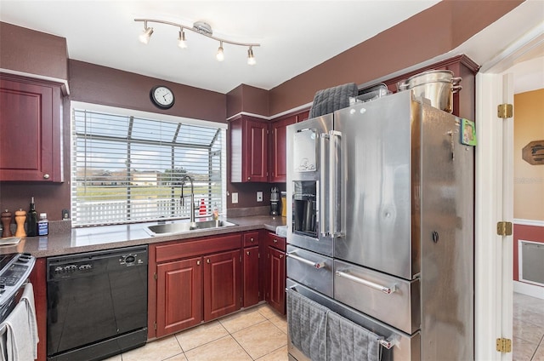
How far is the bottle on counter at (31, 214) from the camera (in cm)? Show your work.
Edge pixels: (32, 196), (31, 236)
Physical size ~ 34.1 cm
Size in pixels = sqrt((32 - 31)**2 + (236 - 196)**2) = 40 px
Focal length ~ 260 px
Depth = focal length * physical size / size in pixels = 260 * 34.1 / 40 = 221.7 cm
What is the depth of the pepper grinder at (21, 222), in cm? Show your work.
Edge pixels: (20, 209), (20, 238)
Physical size ~ 24.4 cm
Size in pixels = 238 - 209 = 29 px
Depth = focal length * physical size / size in pixels = 260 * 24.4 / 29 = 218.8 cm
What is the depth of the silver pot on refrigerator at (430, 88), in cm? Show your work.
Edge pixels: (398, 85), (453, 107)
Physical size ~ 34.2 cm
Size in pixels = sqrt((453 - 398)**2 + (107 - 85)**2) = 59 px
Depth = focal length * physical size / size in pixels = 260 * 34.2 / 59 = 150.7 cm
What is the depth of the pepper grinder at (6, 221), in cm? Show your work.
Edge pixels: (5, 209), (5, 237)
Physical size ~ 23.0 cm
Size in pixels = 237 - 209 = 28 px
Depth = focal length * physical size / size in pixels = 260 * 23.0 / 28 = 213.6 cm
